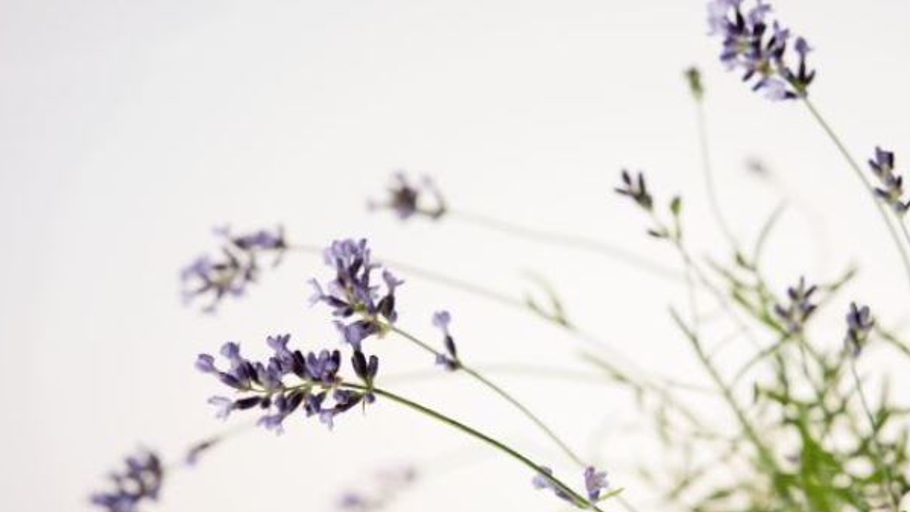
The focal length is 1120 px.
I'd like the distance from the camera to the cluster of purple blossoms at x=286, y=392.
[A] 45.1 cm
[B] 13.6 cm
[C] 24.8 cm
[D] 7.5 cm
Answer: C
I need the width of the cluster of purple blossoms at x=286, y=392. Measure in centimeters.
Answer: 2.2 cm
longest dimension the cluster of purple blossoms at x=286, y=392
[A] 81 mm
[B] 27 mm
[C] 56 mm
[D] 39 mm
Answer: D
